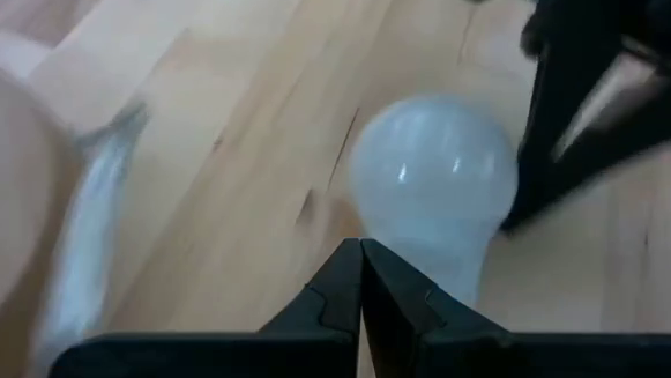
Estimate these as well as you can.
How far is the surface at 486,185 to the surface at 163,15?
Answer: Approximately 17.8 cm.
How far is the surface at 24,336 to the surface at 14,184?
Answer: Approximately 5.0 cm.
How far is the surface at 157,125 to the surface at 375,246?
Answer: Approximately 12.1 cm.
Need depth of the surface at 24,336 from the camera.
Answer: Approximately 11.6 cm.
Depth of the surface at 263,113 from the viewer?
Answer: Approximately 17.6 cm.
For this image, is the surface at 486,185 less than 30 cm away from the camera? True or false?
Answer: True.
